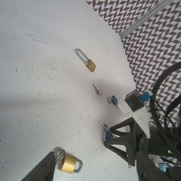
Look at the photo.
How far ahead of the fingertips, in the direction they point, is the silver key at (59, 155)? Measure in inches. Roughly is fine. approx. 2 in
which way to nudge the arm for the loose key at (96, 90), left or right right
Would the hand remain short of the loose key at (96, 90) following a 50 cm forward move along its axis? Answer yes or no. no
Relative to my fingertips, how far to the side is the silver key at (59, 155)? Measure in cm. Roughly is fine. 6 cm left
